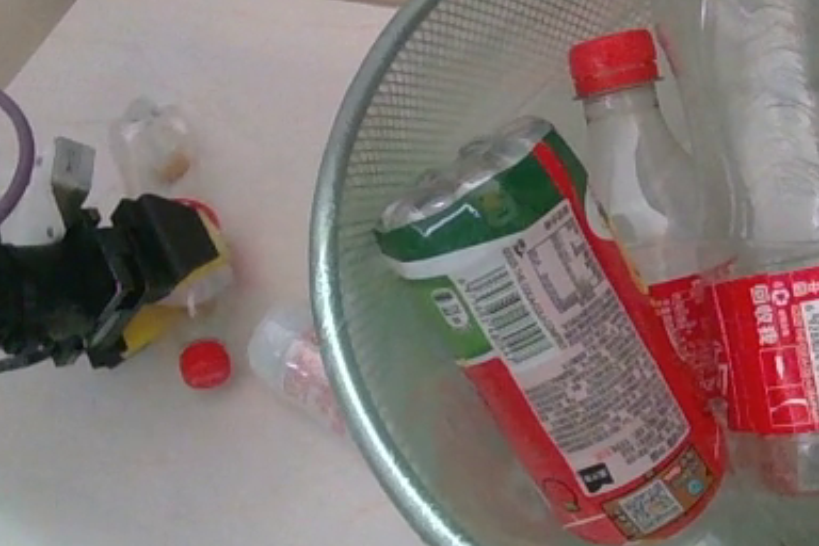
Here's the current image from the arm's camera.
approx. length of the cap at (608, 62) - 3.0 cm
